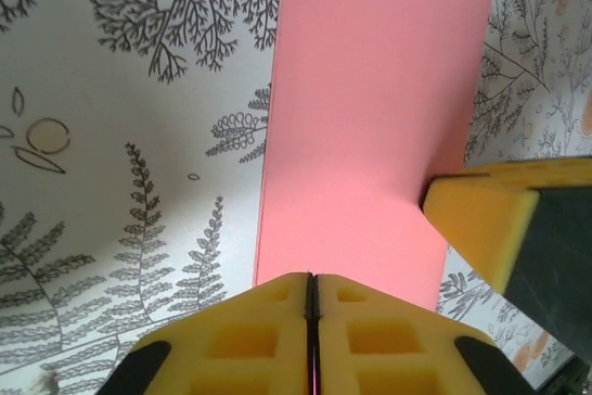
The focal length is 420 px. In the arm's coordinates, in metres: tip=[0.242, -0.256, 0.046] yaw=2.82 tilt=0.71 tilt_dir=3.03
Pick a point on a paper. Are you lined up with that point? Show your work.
Paper: pixel (371, 105)
Where the gripper would land, going straight down: (234, 234)
Error right in the image ≈ 0.053 m
Error up in the image ≈ 0.028 m
Image right, in the arm's axes = (cos(yaw), sin(yaw)) = (cos(2.82), sin(2.82)) = (-0.949, 0.316)
Image up, in the arm's axes = (-sin(yaw), cos(yaw)) = (-0.316, -0.949)
Move = error right × image right + error up × image up = 0.053 × (-0.949, 0.316) + 0.028 × (-0.316, -0.949) = (-0.059, -0.010) m
Goal = tip + move = (0.242, -0.256) + (-0.059, -0.010) = (0.183, -0.266) m
Length of the move = √((-0.059)² + (-0.010)²) = 0.060 m
Lined up (within 0.02 m)? 0.060 ≥ 0.02, so no
